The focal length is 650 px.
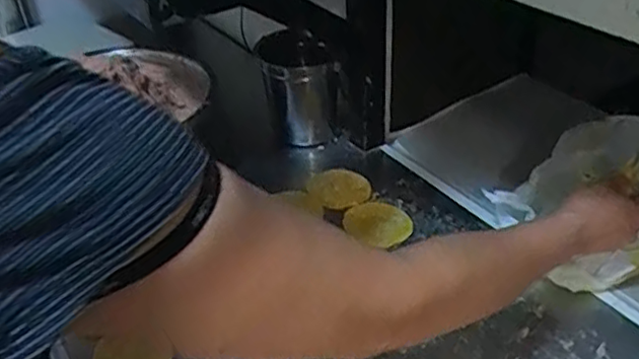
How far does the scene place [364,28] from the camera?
0.798 m

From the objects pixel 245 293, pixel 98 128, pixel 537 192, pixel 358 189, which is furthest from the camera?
pixel 358 189

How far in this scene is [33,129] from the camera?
26.8 cm

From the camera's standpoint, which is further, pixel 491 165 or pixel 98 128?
pixel 491 165

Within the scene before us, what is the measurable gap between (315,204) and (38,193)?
530 millimetres

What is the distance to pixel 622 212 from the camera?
1.968ft

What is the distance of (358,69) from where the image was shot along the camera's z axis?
2.738 ft

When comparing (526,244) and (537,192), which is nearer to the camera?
(526,244)

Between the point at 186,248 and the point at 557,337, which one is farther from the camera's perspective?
the point at 557,337

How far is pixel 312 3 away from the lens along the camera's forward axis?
77.4 centimetres

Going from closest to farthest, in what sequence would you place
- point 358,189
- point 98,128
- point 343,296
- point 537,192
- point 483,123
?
point 98,128
point 343,296
point 537,192
point 358,189
point 483,123

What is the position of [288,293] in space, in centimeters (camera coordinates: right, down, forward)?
(-1.7, 6.4, 36.1)

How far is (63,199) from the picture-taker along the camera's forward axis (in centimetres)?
28.4

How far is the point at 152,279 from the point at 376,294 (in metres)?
0.146

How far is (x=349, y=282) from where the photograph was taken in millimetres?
383

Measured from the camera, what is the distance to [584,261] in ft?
2.235

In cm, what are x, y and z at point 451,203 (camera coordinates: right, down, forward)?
(16.7, 3.0, 82.0)

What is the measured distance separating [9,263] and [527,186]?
1.939ft

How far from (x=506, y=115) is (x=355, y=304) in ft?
2.015

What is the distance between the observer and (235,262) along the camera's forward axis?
33.5 cm

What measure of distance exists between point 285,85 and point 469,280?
48.0 centimetres

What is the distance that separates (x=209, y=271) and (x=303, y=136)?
60.4 cm

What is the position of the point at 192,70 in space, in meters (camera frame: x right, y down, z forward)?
(-0.170, -0.146, 0.867)
